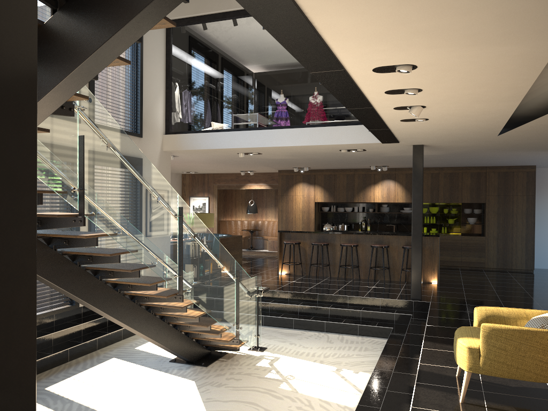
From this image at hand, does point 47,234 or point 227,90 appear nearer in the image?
point 47,234

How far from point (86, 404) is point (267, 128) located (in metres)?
5.53

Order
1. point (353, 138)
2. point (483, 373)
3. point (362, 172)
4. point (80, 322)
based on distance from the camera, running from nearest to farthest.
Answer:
point (483, 373)
point (80, 322)
point (353, 138)
point (362, 172)

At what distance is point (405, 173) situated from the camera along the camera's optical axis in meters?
13.0

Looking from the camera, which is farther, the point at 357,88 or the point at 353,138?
the point at 353,138

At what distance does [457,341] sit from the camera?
407 centimetres

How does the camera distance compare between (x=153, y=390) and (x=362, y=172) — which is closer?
(x=153, y=390)

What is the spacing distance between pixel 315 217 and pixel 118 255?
33.5ft

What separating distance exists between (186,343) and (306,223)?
26.8 ft

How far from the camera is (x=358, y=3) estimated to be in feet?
8.35

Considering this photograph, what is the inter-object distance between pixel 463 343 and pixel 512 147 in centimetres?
581

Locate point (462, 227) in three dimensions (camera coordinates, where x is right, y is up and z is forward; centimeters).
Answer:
(528, -44, 1329)

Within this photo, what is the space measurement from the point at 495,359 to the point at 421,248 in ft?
15.0

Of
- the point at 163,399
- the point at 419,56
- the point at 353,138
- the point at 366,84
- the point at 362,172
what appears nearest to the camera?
the point at 419,56

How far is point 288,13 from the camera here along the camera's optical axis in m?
2.64

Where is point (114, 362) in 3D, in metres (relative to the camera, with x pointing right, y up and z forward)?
(-2.18, -2.05, 6.48)

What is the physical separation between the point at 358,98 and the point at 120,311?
3285 millimetres

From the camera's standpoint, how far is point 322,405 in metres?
5.12

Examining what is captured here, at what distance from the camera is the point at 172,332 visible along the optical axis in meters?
5.94

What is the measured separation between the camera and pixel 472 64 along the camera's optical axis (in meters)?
3.61

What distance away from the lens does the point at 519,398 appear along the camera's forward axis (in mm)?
4001

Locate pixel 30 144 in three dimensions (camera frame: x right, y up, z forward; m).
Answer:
(-0.49, 0.14, 0.96)

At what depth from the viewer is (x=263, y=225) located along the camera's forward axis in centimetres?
1663
